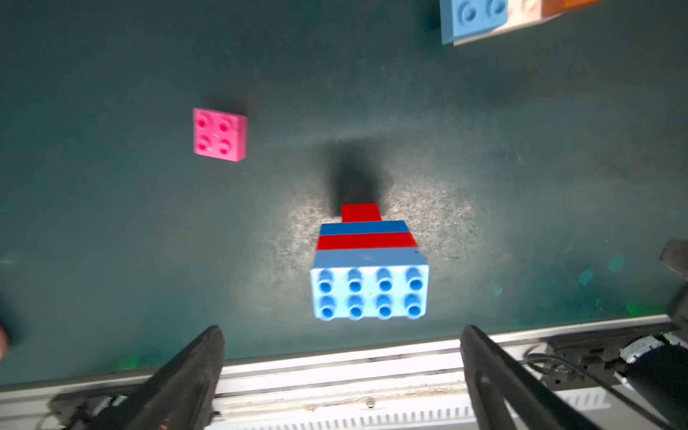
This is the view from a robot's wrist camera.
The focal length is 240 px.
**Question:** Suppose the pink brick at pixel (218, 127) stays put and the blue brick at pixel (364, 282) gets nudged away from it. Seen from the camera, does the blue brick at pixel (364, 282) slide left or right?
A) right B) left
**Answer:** A) right

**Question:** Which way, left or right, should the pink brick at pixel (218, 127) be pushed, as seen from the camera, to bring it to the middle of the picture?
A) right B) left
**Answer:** A) right

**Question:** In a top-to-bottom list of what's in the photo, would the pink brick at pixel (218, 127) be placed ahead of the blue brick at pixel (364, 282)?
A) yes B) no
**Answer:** A) yes

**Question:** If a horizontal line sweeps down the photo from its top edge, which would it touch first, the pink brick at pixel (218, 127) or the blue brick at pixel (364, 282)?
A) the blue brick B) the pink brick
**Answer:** B) the pink brick

